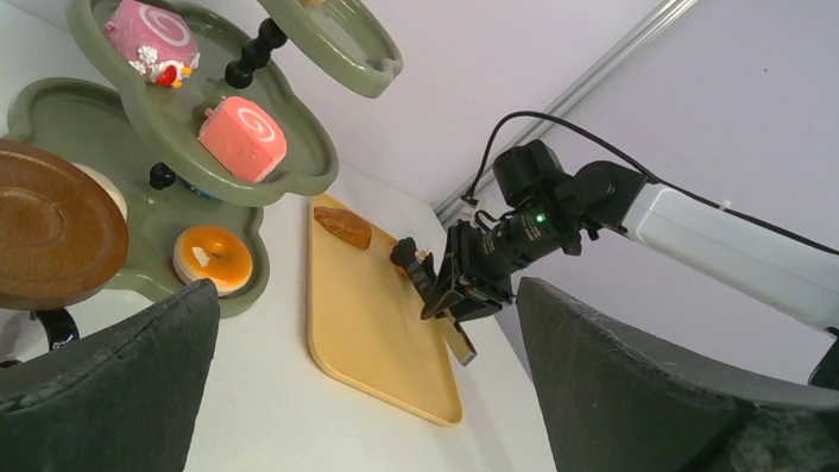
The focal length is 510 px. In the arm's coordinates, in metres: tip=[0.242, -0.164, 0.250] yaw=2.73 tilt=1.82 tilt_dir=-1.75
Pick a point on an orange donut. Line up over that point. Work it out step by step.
Orange donut: at (212, 257)
Going straight down, the gripper lands: below the image
Gap right in the image ≈ 0.001 m
Gap up in the image ≈ 0.246 m
Image right, in the arm's axes = (cos(yaw), sin(yaw)) = (cos(2.73), sin(2.73)) = (-0.916, 0.400)
Image up, in the arm's axes = (-sin(yaw), cos(yaw)) = (-0.400, -0.916)
Move = gap right × image right + gap up × image up = 0.001 × (-0.916, 0.400) + 0.246 × (-0.400, -0.916) = (-0.099, -0.225) m
Target = tip + move = (0.242, -0.164) + (-0.099, -0.225) = (0.143, -0.389) m
Length of the move = √((-0.099)² + (-0.225)²) = 0.246 m
Already lined up (within 0.02 m)? 0.246 ≥ 0.02, so no
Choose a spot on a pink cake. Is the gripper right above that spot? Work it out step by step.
Pink cake: at (151, 37)
Going straight down, the gripper lands: below the image
Gap right in the image ≈ -0.129 m
Gap up in the image ≈ 0.246 m
Image right, in the arm's axes = (cos(yaw), sin(yaw)) = (cos(2.73), sin(2.73)) = (-0.916, 0.400)
Image up, in the arm's axes = (-sin(yaw), cos(yaw)) = (-0.400, -0.916)
Move = gap right × image right + gap up × image up = -0.129 × (-0.916, 0.400) + 0.246 × (-0.400, -0.916) = (0.020, -0.277) m
Target = tip + move = (0.242, -0.164) + (0.020, -0.277) = (0.262, -0.441) m
Length of the move = √(0.020² + (-0.277)²) = 0.278 m
Lined up (within 0.02 m)? 0.278 ≥ 0.02, so no
